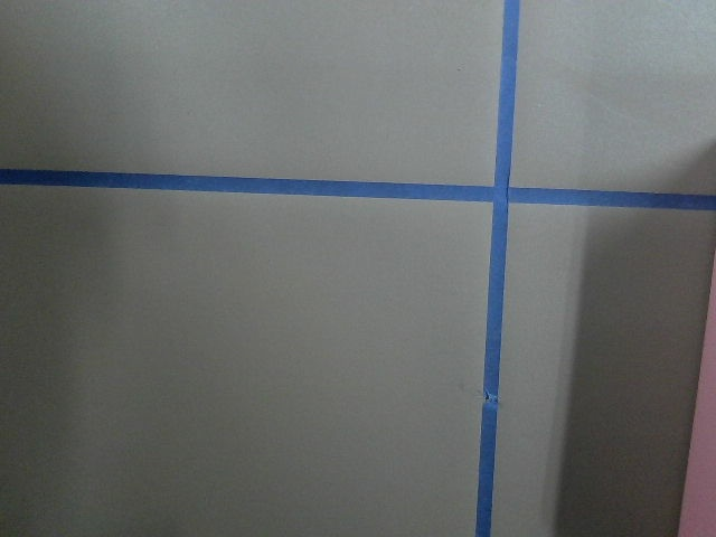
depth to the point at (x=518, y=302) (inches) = 13.4
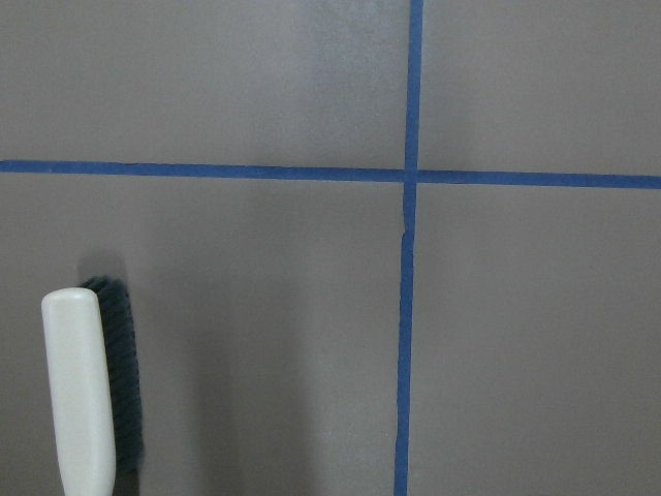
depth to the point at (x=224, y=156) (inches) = 14.8
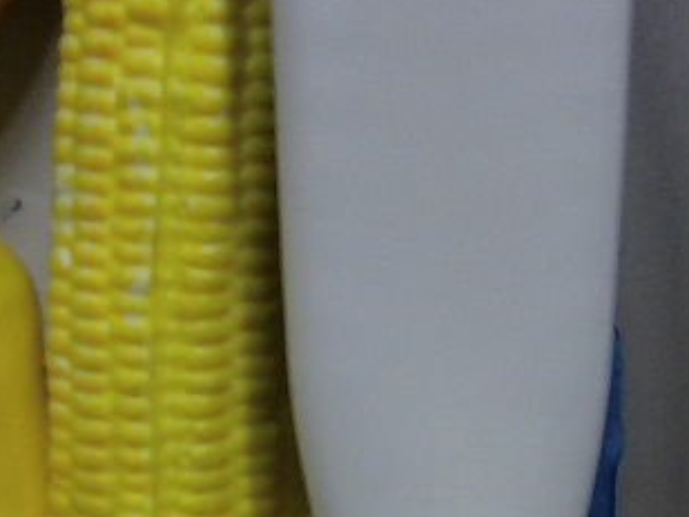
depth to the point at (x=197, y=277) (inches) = 6.1
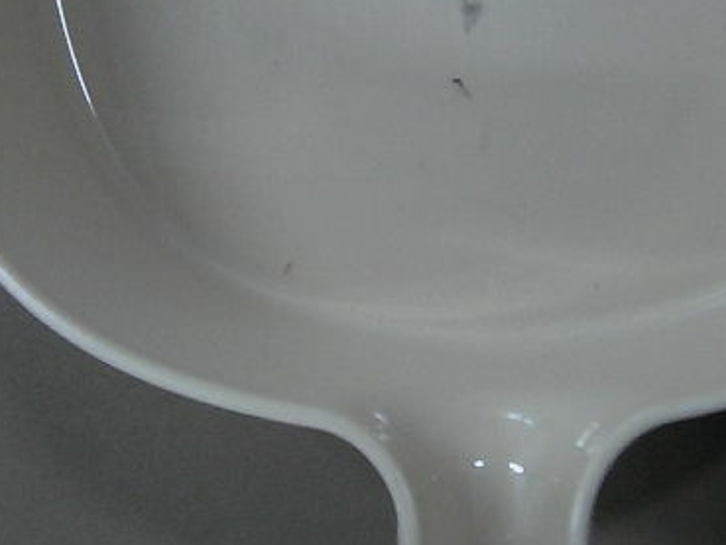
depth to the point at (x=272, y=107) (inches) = 8.2
